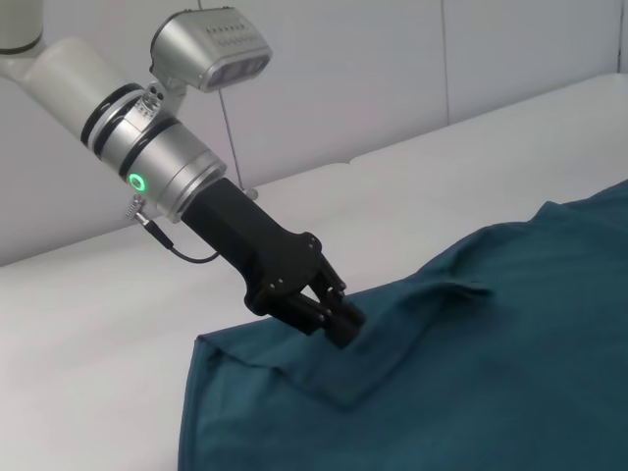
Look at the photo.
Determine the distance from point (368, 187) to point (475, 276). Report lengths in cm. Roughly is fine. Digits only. 28
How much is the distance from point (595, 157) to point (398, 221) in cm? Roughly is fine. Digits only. 28
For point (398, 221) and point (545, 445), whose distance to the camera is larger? point (398, 221)
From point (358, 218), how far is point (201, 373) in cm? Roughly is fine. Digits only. 31
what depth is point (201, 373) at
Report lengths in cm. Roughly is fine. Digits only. 49
